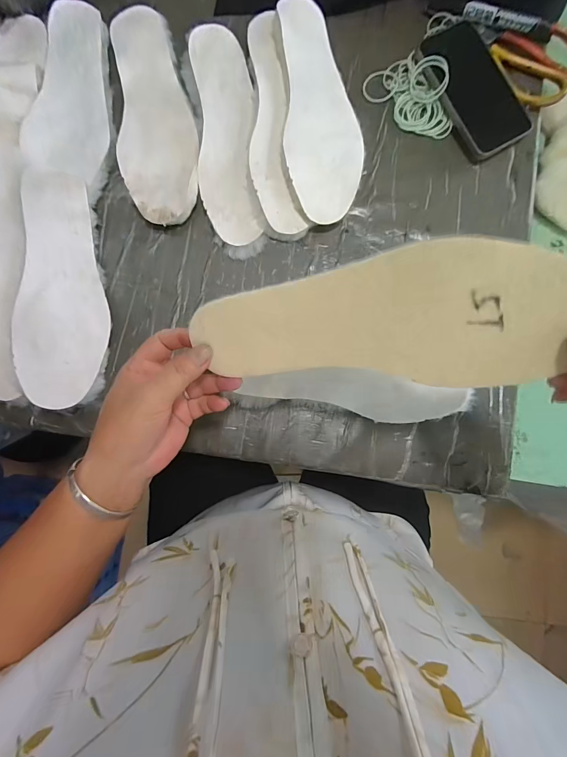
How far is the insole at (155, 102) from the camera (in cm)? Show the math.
Edges: (150, 8), (160, 226)
Physical size across the view ≈ 25.6 cm
Size in pixels = √((160 − 150)² + (226 − 8)²) = 218 px
Focal length ≈ 350 px
Depth = focal length × physical size ÷ size in pixels = 350 × 25.6 ÷ 218 = 41.1 cm
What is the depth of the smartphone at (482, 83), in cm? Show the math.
Edges: (439, 29), (500, 152)
Physical size across the view ≈ 16.1 cm
Size in pixels = √((500 − 439)² + (152 − 29)²) = 137 px
Depth = focal length × physical size ÷ size in pixels = 350 × 16.1 ÷ 137 = 41.1 cm
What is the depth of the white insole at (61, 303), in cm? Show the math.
Edges: (61, 173), (61, 410)
Physical size across the view ≈ 25.6 cm
Size in pixels = 410 − 173 = 237 px
Depth = focal length × physical size ÷ size in pixels = 350 × 25.6 ÷ 237 = 37.8 cm
